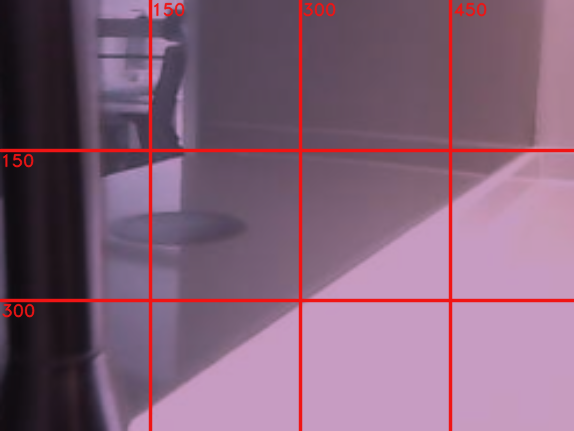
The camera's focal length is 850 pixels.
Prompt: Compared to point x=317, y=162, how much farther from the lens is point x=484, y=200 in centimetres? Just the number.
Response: 41.7

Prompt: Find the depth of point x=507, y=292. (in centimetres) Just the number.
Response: 77.0

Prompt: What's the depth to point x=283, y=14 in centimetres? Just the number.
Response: 52.7

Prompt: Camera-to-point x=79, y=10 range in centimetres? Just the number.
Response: 18.4

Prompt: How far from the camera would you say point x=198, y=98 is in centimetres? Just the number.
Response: 44.6

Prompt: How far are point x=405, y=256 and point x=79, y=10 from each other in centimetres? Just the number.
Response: 56.1

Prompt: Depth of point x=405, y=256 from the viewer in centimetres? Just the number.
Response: 72.0

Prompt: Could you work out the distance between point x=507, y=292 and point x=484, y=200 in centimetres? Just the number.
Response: 25.9

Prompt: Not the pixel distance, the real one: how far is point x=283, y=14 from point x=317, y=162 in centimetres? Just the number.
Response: 11.4

